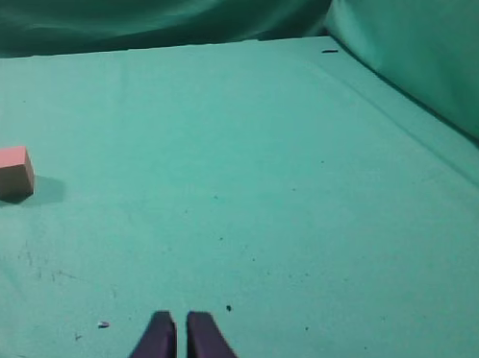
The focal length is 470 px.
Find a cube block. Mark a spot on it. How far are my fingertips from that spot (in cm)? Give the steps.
Where the fingertips would meet: at (177, 311), depth ≈ 12.1 cm
Cube block: at (11, 171), depth ≈ 39.2 cm
Forward = object depth - fingertip depth = 39.2 - 12.1 = 27.1 cm
Right of the fingertips ≈ -14.0 cm
Down from the fingertips ≈ -6.0 cm
Straight-line distance = sqrt(forward^2 + right^2 + down^2) = sqrt(27.1^2 + (-14.0)^2 + (-6.0)^2) = 31.1 cm
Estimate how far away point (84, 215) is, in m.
0.380
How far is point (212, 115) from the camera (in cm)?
50.8
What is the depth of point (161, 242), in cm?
34.6
